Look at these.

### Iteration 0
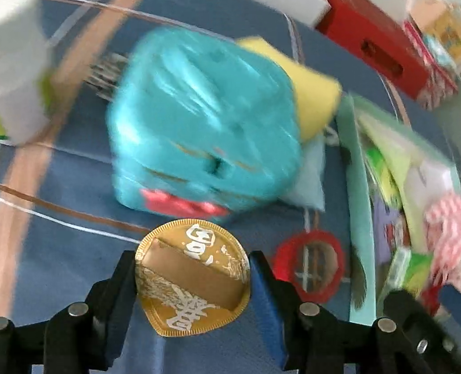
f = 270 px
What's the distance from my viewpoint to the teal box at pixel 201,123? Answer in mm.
About 90 mm.

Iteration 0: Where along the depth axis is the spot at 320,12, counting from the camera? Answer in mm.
About 375 mm.

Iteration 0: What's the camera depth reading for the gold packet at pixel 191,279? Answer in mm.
About 106 mm.


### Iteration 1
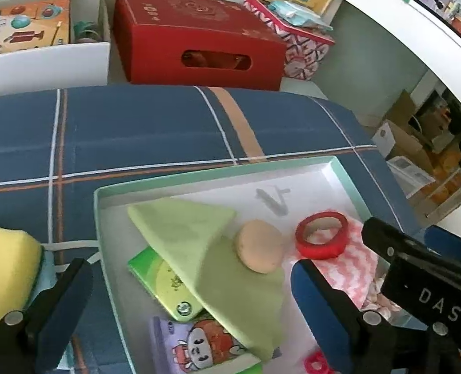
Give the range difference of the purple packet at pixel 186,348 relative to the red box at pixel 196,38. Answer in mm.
About -267 mm.

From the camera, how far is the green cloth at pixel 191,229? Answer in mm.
About 210 mm.


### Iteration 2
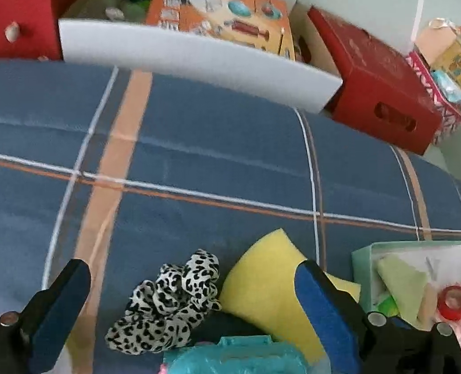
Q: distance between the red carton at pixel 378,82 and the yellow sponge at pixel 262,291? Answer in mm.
About 438 mm.

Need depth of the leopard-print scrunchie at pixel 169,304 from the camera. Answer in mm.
About 171 mm.

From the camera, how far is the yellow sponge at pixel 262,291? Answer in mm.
About 183 mm.


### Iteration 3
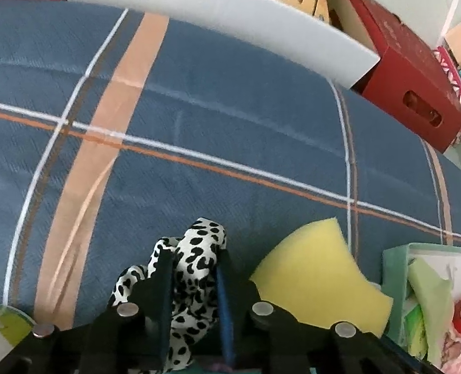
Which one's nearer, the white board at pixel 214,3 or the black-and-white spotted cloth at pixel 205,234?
The black-and-white spotted cloth.

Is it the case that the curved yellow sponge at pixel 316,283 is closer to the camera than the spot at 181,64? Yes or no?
Yes.

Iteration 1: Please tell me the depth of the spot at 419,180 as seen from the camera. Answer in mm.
About 664 mm.

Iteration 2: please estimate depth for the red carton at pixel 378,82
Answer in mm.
About 426 mm.

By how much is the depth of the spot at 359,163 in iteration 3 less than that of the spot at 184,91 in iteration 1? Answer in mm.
117 mm.

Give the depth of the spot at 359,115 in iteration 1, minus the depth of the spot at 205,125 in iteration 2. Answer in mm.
1119 mm.

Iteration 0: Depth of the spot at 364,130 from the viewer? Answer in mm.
About 249 mm.

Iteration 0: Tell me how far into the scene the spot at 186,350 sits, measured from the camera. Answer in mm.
About 131 mm.

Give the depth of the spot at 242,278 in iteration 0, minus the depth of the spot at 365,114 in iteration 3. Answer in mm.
-180 mm.

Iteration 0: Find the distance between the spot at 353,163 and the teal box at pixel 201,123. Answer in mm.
About 175 mm.

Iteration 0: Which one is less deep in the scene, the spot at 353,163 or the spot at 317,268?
The spot at 317,268.

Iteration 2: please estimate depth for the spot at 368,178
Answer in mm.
About 339 mm.

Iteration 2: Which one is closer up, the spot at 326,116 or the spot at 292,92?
The spot at 292,92.

